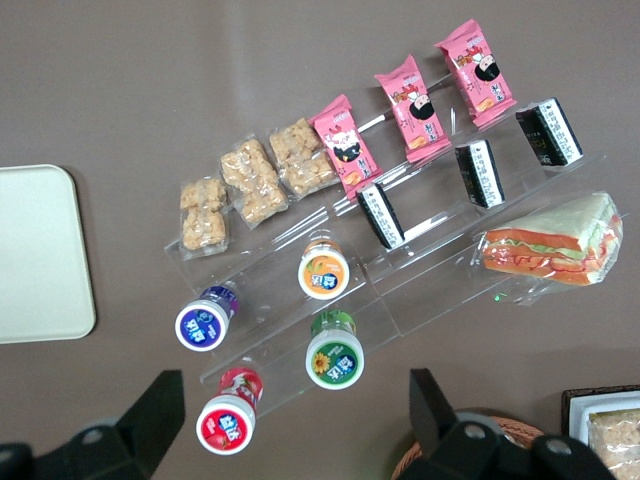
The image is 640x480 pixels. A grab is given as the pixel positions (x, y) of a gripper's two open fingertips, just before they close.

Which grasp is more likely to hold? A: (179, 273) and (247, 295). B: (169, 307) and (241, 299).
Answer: B

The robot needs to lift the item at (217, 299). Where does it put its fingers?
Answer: [[183, 297], [233, 339]]

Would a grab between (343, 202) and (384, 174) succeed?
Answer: Yes

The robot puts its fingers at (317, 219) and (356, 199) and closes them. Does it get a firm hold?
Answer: No

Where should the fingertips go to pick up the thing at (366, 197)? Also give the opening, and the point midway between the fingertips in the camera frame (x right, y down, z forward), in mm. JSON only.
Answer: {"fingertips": [[358, 224], [397, 205]], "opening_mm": 52, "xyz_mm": [64, -30, 460]}

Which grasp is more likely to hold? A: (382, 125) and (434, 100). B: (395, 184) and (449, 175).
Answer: A

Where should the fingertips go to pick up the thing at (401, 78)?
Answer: [[385, 128], [435, 106]]

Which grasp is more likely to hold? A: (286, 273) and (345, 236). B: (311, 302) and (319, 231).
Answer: A

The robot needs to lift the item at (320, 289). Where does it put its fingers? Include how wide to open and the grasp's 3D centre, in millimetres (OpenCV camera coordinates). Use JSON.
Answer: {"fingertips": [[291, 266], [356, 268]], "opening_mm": 74, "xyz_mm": [-1, 30, 442]}

